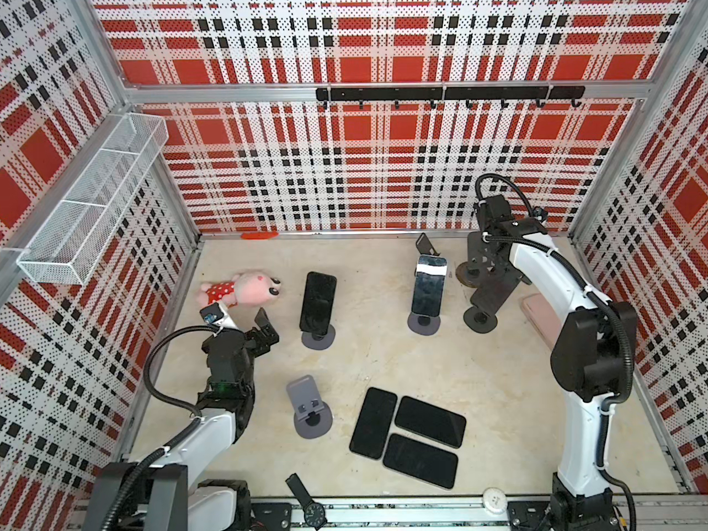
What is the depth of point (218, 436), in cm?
58.7
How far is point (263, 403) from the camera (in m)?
0.902
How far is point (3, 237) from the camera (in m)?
0.630
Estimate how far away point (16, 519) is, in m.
0.646
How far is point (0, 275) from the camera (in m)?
0.594
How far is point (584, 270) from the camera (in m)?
1.211
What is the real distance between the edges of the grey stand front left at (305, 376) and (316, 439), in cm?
14.8
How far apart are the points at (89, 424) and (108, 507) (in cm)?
50.1
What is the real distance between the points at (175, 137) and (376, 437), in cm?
86.1
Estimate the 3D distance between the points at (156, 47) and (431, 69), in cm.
58.7
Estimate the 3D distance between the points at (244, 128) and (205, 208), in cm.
31.5
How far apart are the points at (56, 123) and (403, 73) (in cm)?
69.1
